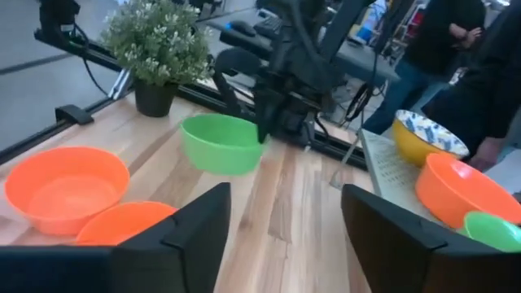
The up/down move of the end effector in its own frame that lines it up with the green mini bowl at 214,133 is 0.10 m down.
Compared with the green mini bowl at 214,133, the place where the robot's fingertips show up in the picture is lower.
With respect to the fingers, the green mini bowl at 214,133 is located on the left.
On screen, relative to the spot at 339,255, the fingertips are higher.
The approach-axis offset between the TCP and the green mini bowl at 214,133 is 0.42 m.
